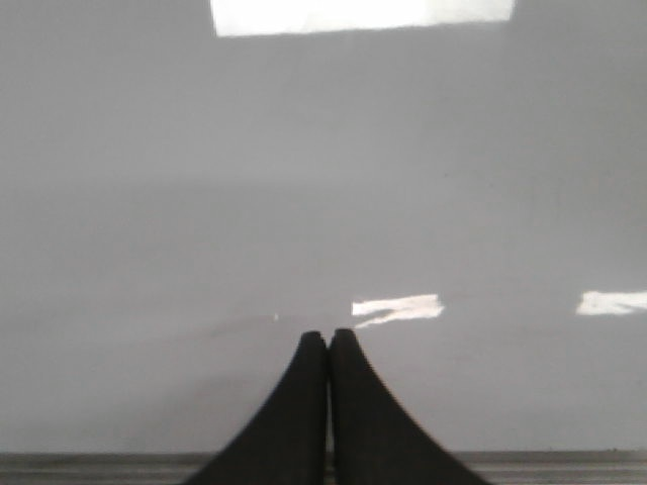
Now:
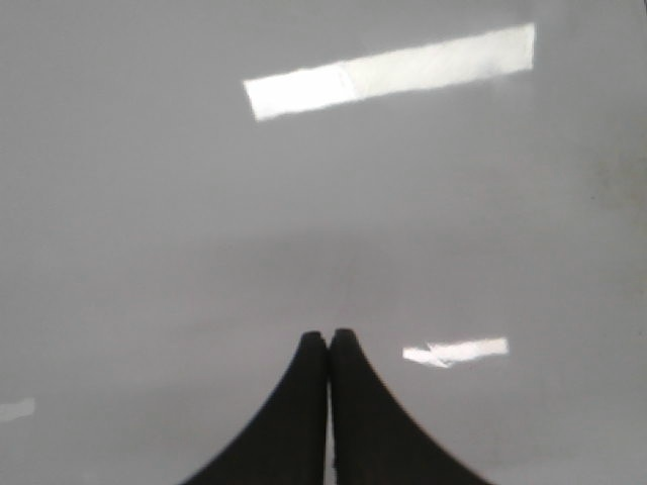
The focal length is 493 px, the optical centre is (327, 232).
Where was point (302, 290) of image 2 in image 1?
[239, 54]
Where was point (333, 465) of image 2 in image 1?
on the gripper
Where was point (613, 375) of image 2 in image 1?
[617, 204]
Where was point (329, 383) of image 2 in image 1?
on the gripper
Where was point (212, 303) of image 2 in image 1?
[112, 56]
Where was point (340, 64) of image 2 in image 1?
out of view
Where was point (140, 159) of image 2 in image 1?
out of view
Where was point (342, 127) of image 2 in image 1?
out of view
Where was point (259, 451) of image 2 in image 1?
on the gripper
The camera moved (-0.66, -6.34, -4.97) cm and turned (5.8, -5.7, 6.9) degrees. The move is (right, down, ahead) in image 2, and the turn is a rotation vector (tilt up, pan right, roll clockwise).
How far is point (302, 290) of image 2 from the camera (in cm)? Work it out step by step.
Same point in image 1: (239, 54)
Lens distortion: small
With the camera's turn undone = (239, 54) rotated by (-5.8, 5.7, -6.9) degrees = (274, 119)
Disparity in y = 119 - 290 = -171 px
Pixels from centre = 119 - 232 = -113 px
Depth = (focal length · move down - pixels from centre · move ahead) / disparity = (493 · (-6.34) - (-113) · (-4.97)) / (-171) = (-3125.62 - 561.61) / (-171) = -3687.23 / (-171) = 21.6 cm
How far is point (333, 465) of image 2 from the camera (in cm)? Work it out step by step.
Same point in image 1: it moves with the camera, so can't triangulate
Estimated depth ≈ 9.2 cm
